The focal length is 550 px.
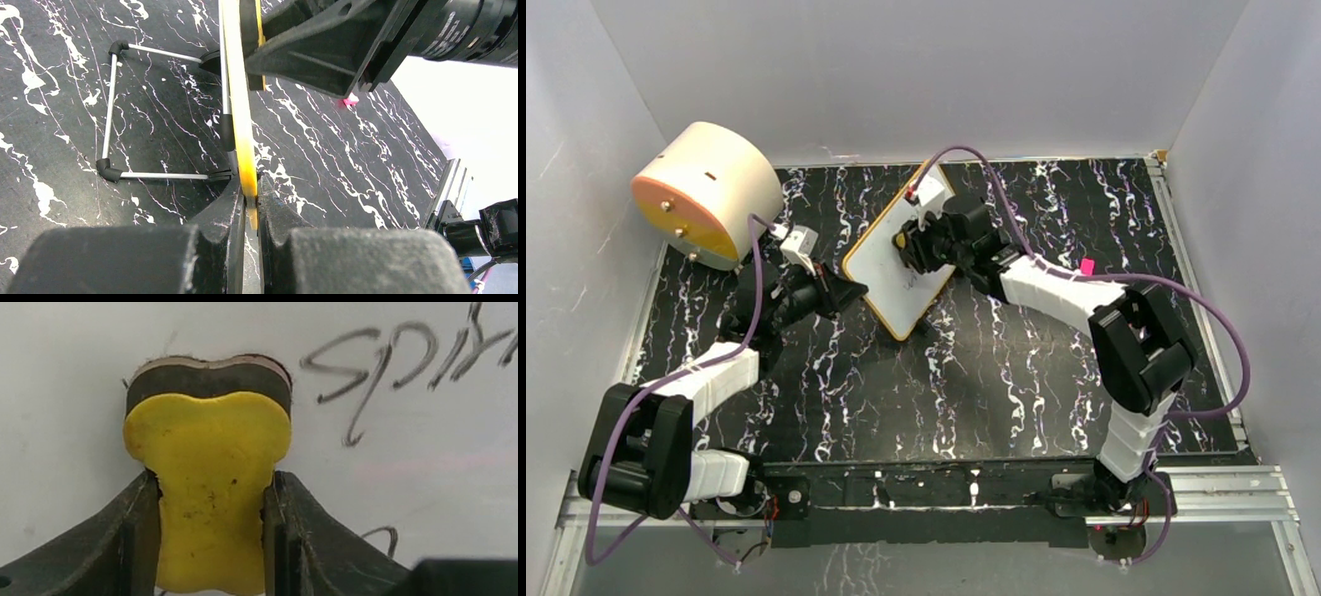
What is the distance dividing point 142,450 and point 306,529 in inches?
1.74

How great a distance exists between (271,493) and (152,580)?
32mm

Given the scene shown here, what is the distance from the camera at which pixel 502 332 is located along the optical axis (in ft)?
0.42

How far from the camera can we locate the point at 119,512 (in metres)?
0.11

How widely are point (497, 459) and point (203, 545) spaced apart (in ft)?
0.29

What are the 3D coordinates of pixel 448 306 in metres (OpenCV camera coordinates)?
(0.042, -0.032, 0.122)

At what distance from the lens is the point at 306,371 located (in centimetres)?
13.0

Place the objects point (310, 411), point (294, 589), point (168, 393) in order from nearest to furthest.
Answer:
point (294, 589) < point (168, 393) < point (310, 411)

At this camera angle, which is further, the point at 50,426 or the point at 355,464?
the point at 355,464

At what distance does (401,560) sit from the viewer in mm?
193

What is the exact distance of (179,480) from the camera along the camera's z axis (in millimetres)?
128

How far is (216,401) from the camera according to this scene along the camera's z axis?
116 mm

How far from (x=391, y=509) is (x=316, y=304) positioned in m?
0.08

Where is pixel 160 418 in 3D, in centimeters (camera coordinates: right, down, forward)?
(-2.1, -0.7, 11.8)

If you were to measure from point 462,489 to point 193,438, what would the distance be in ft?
0.30

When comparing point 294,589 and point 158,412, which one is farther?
point 158,412

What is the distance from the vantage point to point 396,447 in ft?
0.50

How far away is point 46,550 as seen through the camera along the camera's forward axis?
9.1cm

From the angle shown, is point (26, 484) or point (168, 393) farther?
point (26, 484)

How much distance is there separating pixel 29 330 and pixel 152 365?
27mm

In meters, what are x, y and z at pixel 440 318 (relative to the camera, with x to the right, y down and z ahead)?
(0.041, -0.030, 0.124)

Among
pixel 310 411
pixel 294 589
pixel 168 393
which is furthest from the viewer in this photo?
pixel 310 411

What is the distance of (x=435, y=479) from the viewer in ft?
0.54
